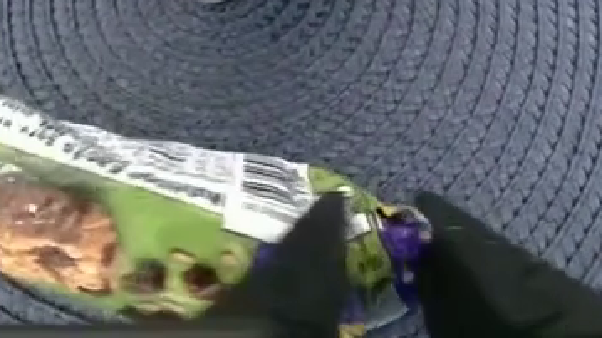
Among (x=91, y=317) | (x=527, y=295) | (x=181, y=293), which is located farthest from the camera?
(x=91, y=317)

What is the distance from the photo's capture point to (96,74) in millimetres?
128

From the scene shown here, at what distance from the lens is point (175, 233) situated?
0.093 m

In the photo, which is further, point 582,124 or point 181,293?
point 582,124

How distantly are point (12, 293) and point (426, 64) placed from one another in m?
0.103

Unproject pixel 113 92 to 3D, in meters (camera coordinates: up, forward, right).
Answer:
(0.018, 0.127, -0.044)

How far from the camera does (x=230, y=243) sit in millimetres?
93

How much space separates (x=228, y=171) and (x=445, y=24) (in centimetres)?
6.6

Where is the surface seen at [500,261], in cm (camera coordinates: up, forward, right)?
(-1.3, 7.4, 2.7)

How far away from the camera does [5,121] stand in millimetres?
102

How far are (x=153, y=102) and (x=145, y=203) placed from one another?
0.128 ft

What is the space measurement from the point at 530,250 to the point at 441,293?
41 mm

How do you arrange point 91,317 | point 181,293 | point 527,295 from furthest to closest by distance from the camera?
point 91,317, point 181,293, point 527,295

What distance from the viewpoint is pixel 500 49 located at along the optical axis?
127 mm

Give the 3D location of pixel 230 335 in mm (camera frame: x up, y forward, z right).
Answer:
(-11, 36, -4)

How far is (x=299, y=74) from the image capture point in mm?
127

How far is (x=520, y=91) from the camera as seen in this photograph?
0.410 ft

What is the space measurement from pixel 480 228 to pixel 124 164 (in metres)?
0.062

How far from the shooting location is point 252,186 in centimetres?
9.9

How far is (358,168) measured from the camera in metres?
0.122

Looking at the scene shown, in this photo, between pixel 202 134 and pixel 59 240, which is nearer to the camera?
pixel 59 240

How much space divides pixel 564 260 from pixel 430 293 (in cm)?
4.1

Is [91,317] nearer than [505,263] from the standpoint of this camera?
No
